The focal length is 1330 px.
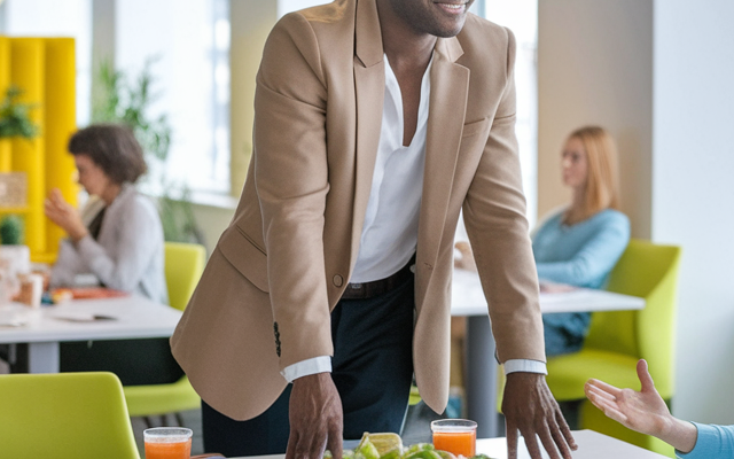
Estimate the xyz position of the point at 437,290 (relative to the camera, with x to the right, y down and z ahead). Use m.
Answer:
(0.11, 0.10, 2.17)

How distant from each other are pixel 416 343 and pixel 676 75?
3.21m

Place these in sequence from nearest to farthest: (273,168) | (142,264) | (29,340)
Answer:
(273,168), (29,340), (142,264)

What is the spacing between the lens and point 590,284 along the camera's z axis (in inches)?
186

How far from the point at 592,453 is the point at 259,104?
2.59 feet

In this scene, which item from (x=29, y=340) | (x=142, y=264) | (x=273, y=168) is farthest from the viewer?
(x=142, y=264)

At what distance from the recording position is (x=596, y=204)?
16.5 feet

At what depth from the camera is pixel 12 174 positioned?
693cm

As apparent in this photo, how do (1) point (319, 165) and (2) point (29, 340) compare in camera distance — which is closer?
(1) point (319, 165)

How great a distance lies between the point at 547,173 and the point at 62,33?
8528mm

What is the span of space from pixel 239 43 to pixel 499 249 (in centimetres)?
669

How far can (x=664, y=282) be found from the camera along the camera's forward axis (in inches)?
181

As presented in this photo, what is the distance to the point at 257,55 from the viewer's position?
27.4 feet

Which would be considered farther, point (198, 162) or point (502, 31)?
point (198, 162)

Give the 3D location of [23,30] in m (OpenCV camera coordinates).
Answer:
(-3.38, -1.96, 12.87)

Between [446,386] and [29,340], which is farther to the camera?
[29,340]

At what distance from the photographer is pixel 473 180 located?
7.12 ft

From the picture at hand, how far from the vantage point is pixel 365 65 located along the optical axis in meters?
2.05

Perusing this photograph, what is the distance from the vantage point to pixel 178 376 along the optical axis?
14.3 feet

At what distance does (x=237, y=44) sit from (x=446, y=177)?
22.0 feet

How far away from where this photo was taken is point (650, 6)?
5075 mm

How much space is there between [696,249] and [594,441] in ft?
9.91

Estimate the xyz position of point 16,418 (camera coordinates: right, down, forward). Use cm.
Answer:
(-63, 34, 237)
